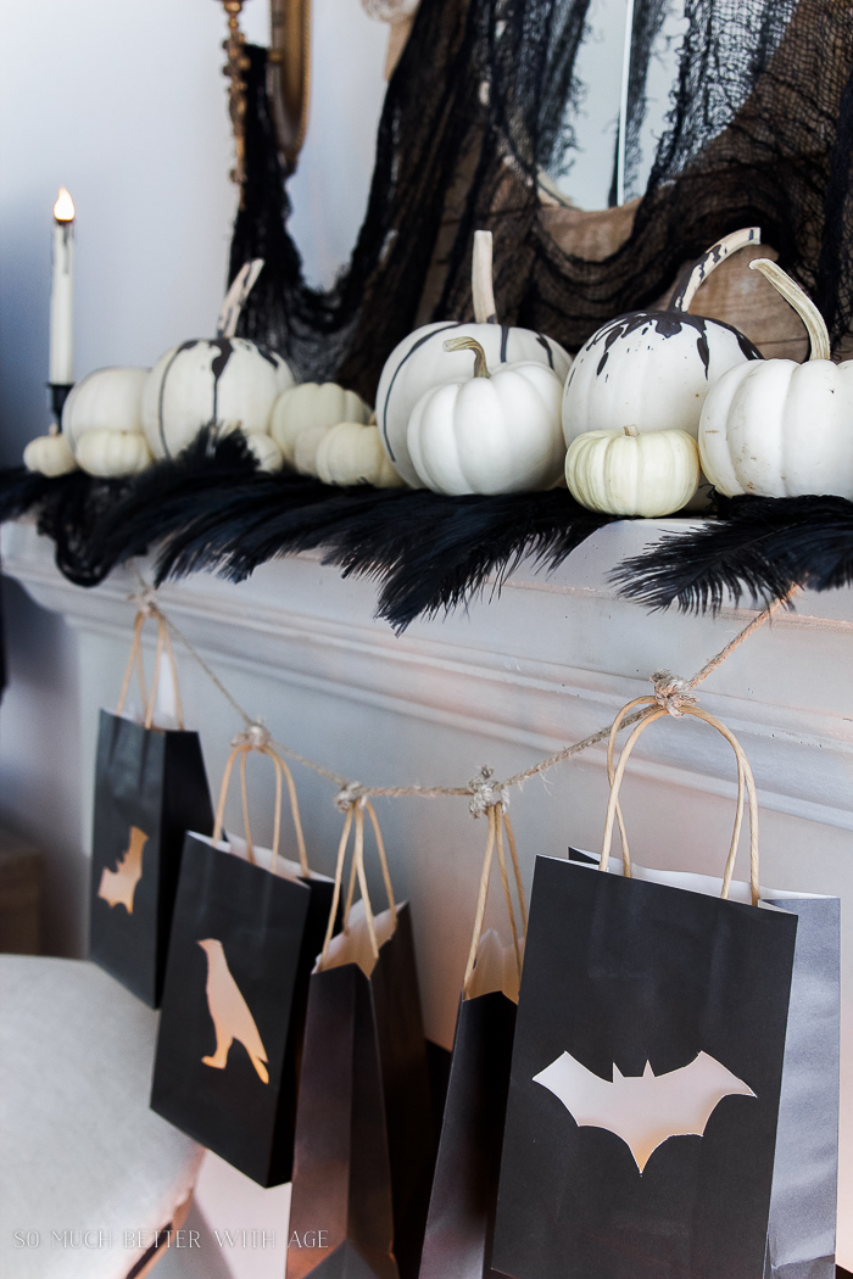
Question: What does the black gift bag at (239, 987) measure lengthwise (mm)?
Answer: About 286 mm

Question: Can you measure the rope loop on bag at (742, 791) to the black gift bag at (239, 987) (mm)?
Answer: About 385 mm

